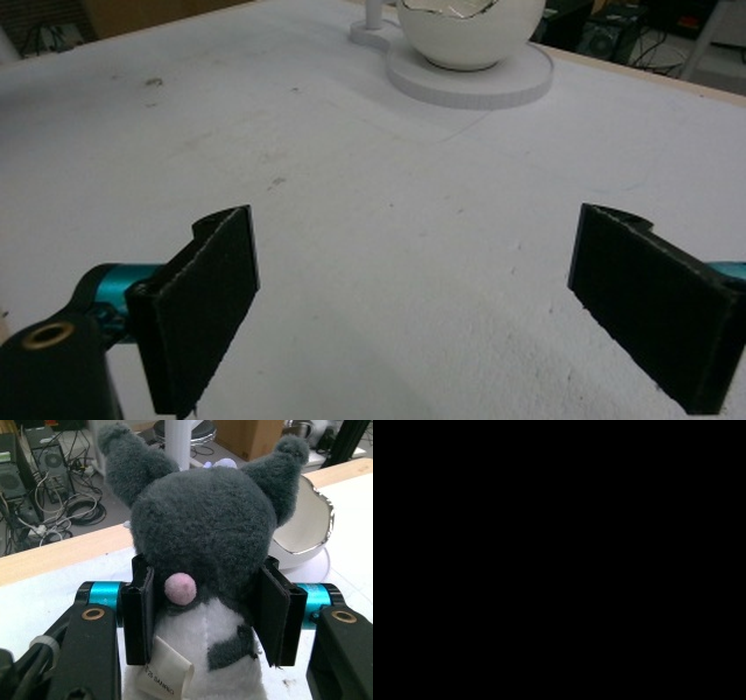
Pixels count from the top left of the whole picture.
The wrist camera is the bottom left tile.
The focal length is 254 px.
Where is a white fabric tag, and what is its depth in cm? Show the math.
Position in the image: (168, 670)
Edge pixels: (149, 663), (189, 682)
Size in pixels = √((189 − 149)² + (682 − 663)²) = 44 px
Actual size ≈ 1.4 cm
Distance from the camera = focal length × actual size / size in pixels = 254 × 1.4 / 44 = 8.1 cm
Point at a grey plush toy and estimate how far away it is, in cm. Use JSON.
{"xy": [211, 537], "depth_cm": 8.1}
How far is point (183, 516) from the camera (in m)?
0.082
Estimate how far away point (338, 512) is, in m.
0.441
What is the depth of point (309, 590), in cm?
8.2
